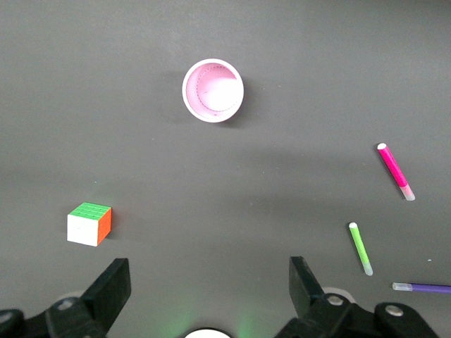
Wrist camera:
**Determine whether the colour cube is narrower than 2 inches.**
No.

